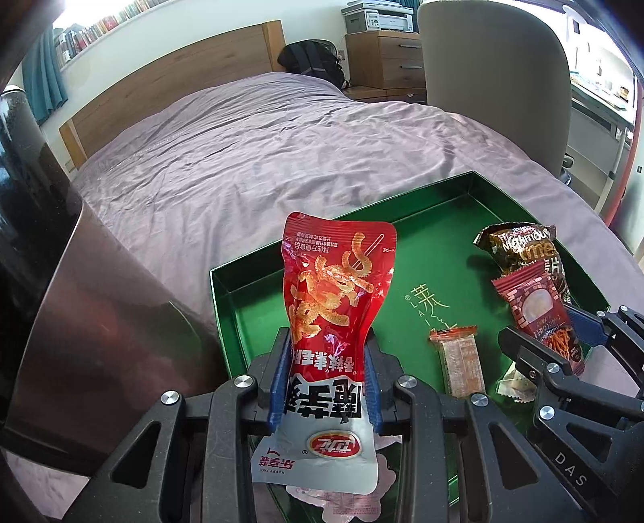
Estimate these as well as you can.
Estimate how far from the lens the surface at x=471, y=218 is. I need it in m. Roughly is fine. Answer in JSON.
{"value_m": 0.23}
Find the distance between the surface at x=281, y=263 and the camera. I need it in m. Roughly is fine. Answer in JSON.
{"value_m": 0.21}
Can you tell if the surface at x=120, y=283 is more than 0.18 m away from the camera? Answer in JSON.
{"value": false}
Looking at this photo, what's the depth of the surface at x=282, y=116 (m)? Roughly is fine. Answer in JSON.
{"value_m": 0.61}
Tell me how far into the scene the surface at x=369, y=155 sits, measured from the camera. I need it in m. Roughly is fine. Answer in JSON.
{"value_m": 0.33}
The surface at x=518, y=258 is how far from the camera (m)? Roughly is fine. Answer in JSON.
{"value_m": 0.15}
